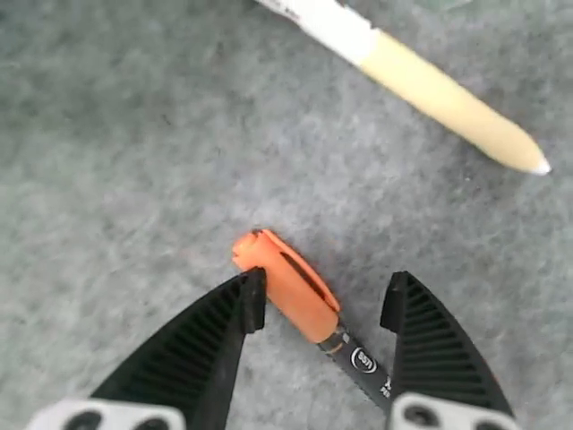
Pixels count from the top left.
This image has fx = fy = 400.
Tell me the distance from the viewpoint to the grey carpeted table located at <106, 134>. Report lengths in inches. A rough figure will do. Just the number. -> 4
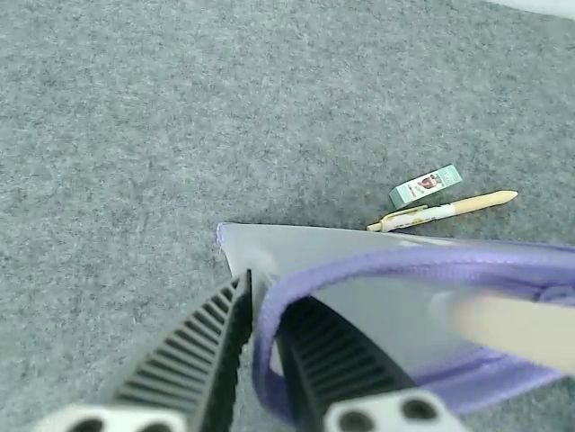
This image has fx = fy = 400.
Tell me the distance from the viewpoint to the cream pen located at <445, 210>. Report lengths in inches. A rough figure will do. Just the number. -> 13
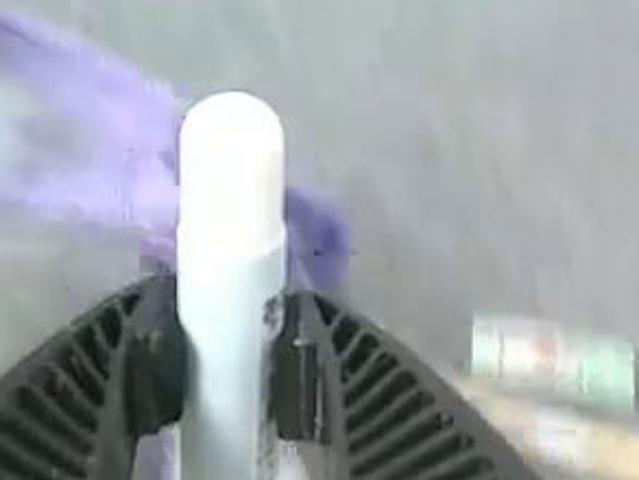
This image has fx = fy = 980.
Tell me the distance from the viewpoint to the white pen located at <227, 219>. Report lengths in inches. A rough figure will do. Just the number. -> 5
